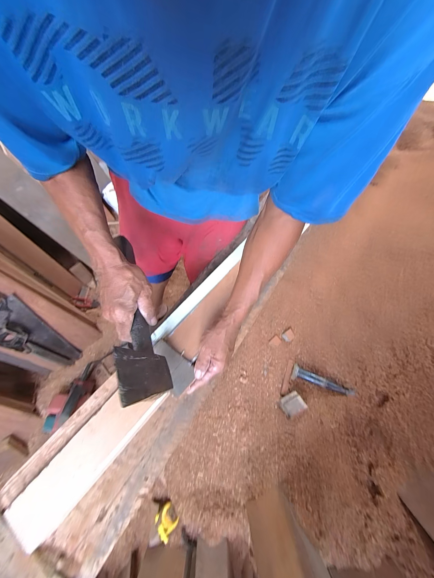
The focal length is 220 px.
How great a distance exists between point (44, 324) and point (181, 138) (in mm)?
879

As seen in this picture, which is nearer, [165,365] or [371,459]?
[165,365]

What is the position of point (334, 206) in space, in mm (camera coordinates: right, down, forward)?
(167, -118, 319)

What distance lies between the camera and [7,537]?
34.6 cm

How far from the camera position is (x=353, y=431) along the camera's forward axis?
0.60 m

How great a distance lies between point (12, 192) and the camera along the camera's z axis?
0.93 m

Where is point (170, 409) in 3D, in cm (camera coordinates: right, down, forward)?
(-9.3, 23.8, 44.5)

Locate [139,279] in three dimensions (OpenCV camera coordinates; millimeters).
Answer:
(-126, -15, 366)

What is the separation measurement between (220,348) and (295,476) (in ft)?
1.43

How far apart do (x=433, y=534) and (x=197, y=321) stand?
581 mm

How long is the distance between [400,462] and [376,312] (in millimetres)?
390

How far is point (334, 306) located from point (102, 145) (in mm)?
770

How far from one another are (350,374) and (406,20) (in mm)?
734

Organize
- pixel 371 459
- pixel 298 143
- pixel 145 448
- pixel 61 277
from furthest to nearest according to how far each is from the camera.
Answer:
pixel 61 277, pixel 371 459, pixel 145 448, pixel 298 143

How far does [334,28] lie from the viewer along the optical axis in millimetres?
159

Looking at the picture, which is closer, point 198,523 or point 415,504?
point 415,504

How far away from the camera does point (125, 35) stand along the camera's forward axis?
6.46 inches

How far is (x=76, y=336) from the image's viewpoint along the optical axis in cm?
94.8

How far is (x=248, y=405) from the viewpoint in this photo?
673 mm

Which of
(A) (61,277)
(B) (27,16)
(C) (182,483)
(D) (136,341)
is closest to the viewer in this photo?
(B) (27,16)

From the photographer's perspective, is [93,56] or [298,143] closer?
[93,56]

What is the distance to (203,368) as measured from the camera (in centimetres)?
40.9

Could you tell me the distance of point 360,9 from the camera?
14.7 centimetres
